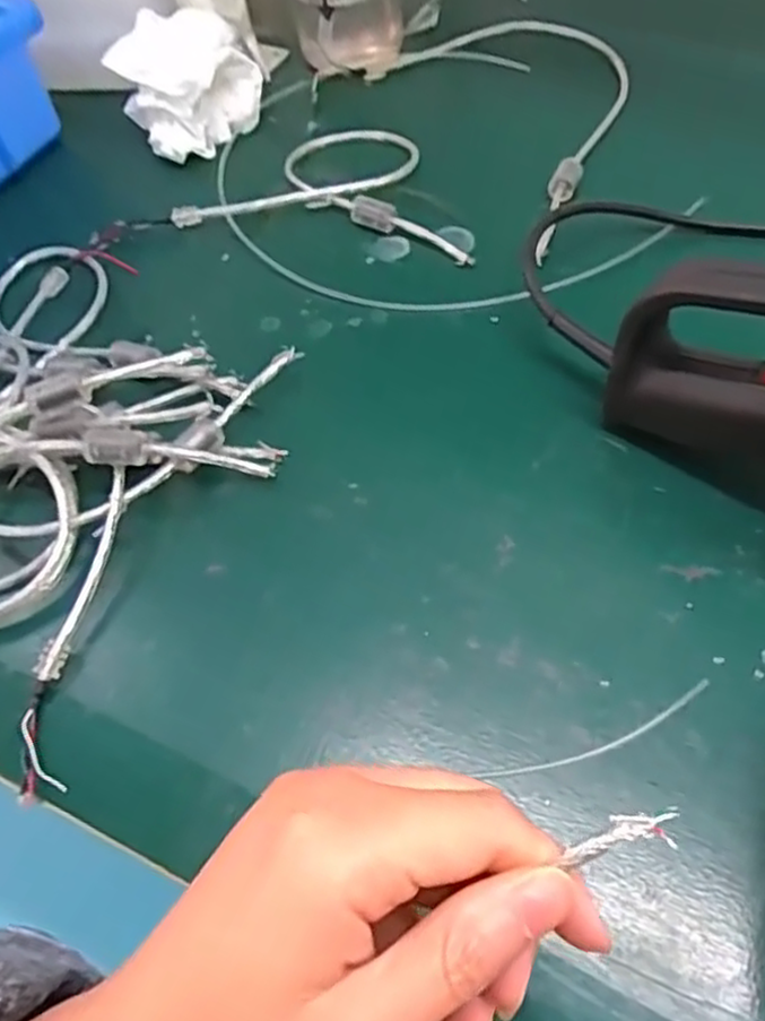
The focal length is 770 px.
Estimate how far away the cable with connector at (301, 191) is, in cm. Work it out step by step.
Edges: (114, 226), (473, 265)
Real span ≈ 22.9 cm
Span in the image = √((473 − 114)² + (265 − 226)²) = 361 px
Distance = focal length × real span ÷ span in the image = 770 × 22.9 ÷ 361 = 48.8 cm
